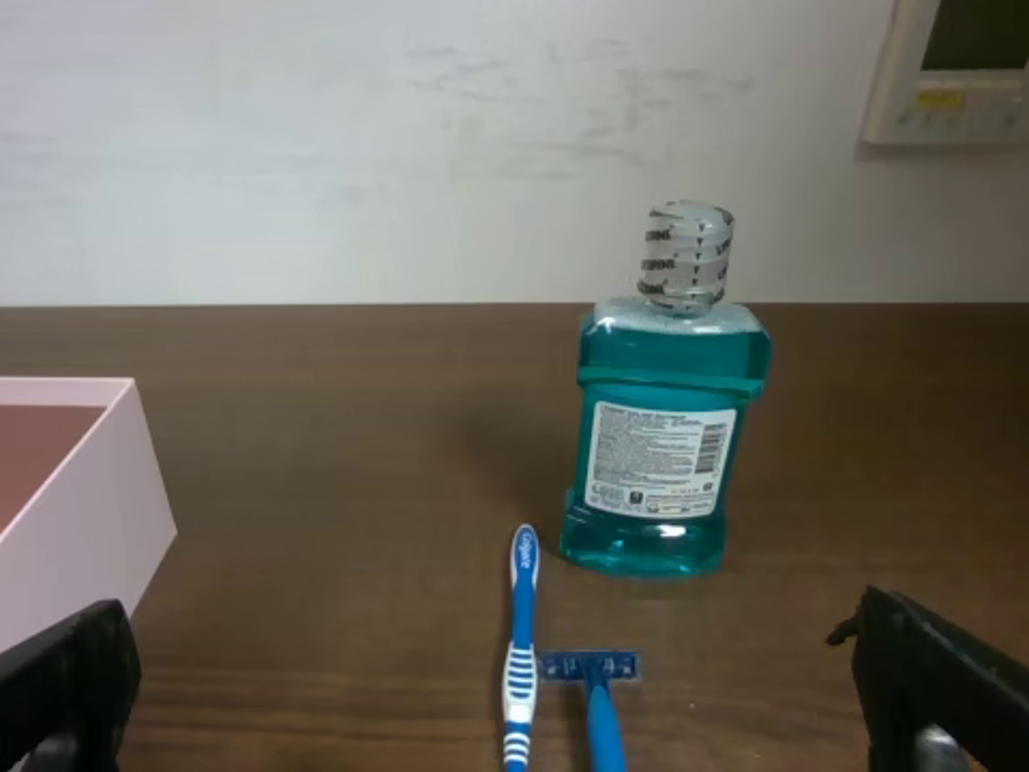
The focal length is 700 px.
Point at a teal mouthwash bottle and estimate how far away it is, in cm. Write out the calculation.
Pixel: (659, 429)
Endpoints: (580, 381), (753, 397)
Apparent span = sqrt((753 - 580)^2 + (397 - 381)^2) = 174 px
Physical span: about 6.9 cm
Distance from the camera = focal length * physical span / apparent span = 700 * 6.9 / 174 = 27.8 cm
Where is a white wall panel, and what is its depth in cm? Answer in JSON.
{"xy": [1010, 63], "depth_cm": 53.3}
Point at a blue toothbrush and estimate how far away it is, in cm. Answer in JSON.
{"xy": [519, 642], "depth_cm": 28.5}
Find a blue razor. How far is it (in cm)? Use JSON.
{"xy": [599, 698], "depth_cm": 25.7}
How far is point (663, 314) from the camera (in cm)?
26.9
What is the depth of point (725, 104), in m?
0.553
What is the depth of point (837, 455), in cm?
42.1
